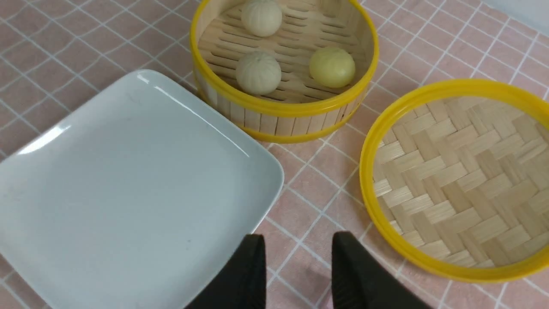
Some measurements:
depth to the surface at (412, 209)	42.5 cm.
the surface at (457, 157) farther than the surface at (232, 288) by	36.4 cm.
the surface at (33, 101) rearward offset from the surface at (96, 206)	6.3 cm.
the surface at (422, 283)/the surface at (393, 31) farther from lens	The surface at (393, 31).
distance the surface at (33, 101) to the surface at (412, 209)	45.6 cm.
